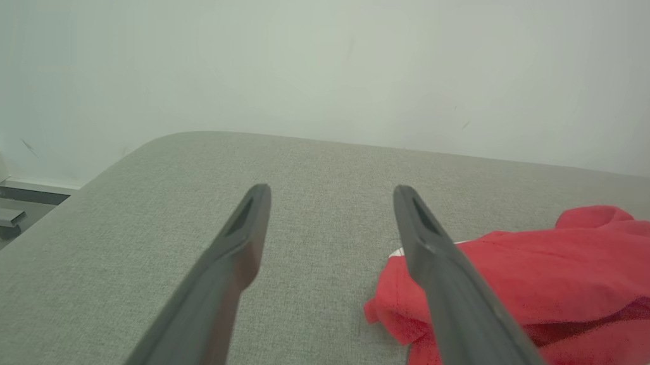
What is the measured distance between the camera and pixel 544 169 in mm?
473

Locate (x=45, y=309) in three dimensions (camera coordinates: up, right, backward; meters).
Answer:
(-0.095, -0.209, -0.214)

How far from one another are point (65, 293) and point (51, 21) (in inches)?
26.42

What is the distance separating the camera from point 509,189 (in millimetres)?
391

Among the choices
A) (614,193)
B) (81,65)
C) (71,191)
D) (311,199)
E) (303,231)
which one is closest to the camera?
(303,231)

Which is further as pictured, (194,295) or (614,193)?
(614,193)

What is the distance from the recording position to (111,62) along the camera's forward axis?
0.63m

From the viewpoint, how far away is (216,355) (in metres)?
0.07

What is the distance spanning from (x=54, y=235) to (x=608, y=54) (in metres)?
0.93

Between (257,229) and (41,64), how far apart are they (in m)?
0.86

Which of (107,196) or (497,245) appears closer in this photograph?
(497,245)

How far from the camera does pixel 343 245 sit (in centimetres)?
27.8

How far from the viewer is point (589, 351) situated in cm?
16.5

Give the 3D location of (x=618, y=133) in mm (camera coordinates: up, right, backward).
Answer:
(107, 646, -652)

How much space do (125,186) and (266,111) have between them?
1.200ft

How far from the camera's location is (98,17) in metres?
0.59

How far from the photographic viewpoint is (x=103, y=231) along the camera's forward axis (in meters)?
0.28

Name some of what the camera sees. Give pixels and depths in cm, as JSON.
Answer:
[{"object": "garment", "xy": [579, 273], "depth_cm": 17.3}]
